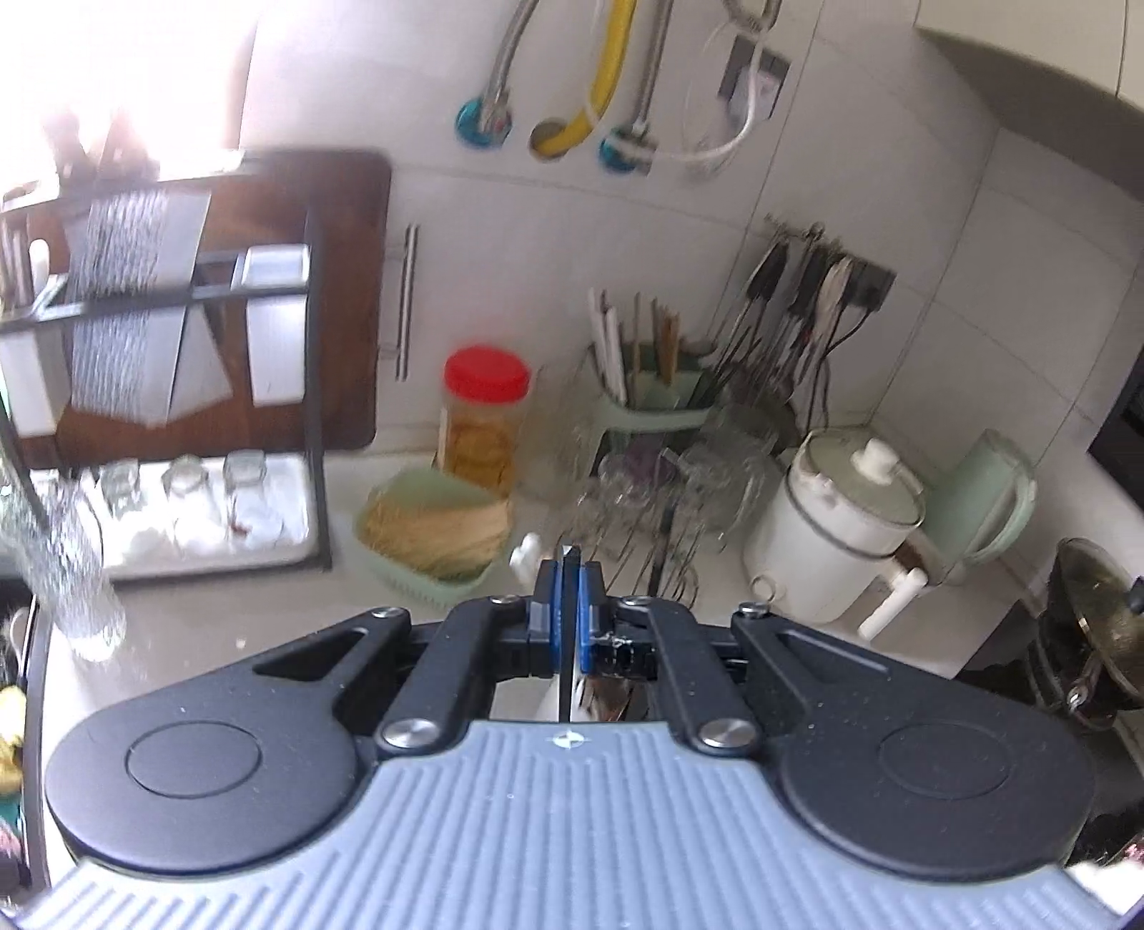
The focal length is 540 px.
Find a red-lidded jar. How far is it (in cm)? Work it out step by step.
Position in the image: (486, 379)
Endpoints: (443, 412), (520, 425)
Apparent size = √((520 - 443)² + (425 - 412)²) = 78 px
Physical size ≈ 8.7 cm
Distance from the camera = focal length × physical size / apparent size = 540 × 8.7 / 78 = 60.2 cm
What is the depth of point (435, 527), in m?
0.50
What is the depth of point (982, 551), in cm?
67.7
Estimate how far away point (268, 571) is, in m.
0.47
